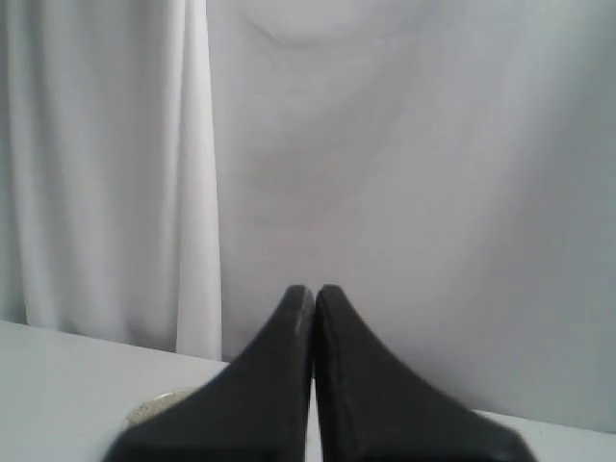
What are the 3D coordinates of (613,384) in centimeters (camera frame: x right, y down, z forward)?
(37.1, 20.9, 58.0)

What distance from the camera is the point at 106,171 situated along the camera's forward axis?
0.82 meters

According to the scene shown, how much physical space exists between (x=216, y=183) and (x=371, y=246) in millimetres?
282

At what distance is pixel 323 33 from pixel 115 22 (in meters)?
0.34

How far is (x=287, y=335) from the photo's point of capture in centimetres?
9.2

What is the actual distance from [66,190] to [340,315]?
0.89 m

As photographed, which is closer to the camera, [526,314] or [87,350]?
[526,314]

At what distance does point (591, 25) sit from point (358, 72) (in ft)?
0.90

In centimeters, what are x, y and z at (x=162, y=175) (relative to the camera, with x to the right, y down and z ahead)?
(-23.7, -6.0, 77.6)

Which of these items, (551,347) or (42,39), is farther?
(42,39)

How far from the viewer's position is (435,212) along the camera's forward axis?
2.112ft

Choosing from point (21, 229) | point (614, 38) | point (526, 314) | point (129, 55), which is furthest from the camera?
point (21, 229)

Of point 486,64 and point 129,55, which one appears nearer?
point 486,64

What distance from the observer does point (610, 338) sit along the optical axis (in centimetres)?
57.5

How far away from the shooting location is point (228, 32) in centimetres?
72.3

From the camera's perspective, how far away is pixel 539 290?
604mm

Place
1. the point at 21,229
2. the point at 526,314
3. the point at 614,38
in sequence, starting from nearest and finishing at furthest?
the point at 614,38 < the point at 526,314 < the point at 21,229

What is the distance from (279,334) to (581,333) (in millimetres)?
616

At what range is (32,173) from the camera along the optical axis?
87.3cm

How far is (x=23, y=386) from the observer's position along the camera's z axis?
725 mm

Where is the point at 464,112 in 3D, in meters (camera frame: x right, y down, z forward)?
(0.199, -0.127, 0.602)

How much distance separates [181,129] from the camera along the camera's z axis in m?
0.75

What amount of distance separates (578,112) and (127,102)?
2.127ft
